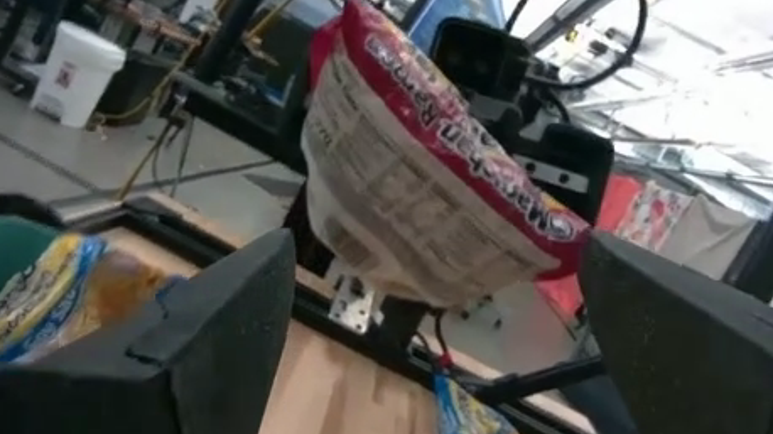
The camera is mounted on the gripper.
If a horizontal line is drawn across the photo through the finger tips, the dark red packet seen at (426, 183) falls above it.
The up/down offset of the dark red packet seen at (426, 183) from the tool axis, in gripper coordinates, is 2 centimetres down.
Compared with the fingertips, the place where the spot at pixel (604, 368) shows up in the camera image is lower.
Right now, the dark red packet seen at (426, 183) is 9 centimetres from the gripper tips.
